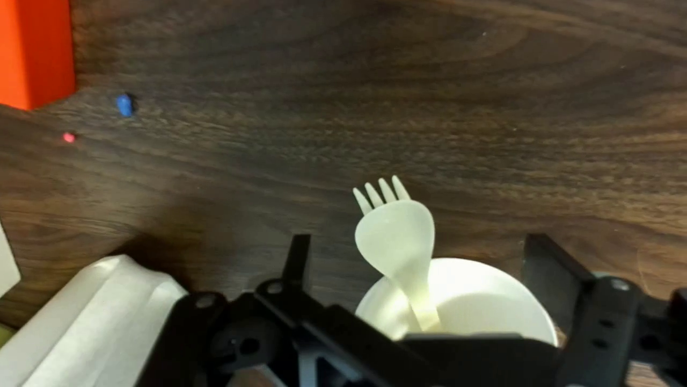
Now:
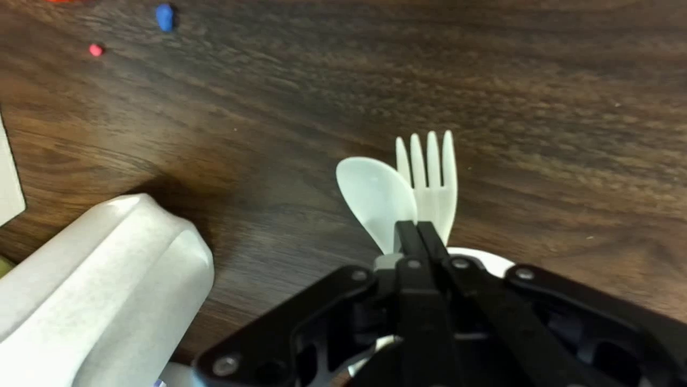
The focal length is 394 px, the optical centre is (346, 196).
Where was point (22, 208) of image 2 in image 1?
[18, 279]
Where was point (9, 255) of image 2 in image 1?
[9, 322]
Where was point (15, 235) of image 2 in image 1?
[14, 304]
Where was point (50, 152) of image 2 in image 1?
[38, 226]
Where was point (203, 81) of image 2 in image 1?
[164, 151]
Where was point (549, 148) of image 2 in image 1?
[468, 171]
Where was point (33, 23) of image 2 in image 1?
[12, 121]
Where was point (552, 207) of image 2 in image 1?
[482, 221]
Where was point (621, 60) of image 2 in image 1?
[508, 94]
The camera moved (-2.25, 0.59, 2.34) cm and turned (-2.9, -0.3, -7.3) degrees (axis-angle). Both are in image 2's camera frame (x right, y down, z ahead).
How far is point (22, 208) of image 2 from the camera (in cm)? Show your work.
In image 1: (18, 279)
Lens distortion: small
With the camera's turn undone = (18, 279) rotated by (2.9, 0.3, 7.3) degrees = (17, 217)
Shift in y = 217 - 208 = 9 px, too small to triangulate
Estimated depth ≈ 21.8 cm
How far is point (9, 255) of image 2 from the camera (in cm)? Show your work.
In image 1: (9, 322)
Lens distortion: small
With the camera's turn undone = (9, 322) rotated by (2.9, 0.3, 7.3) degrees = (5, 257)
Shift in x = 5 - 9 = -4 px, too small to triangulate
Estimated depth ≈ 24.3 cm
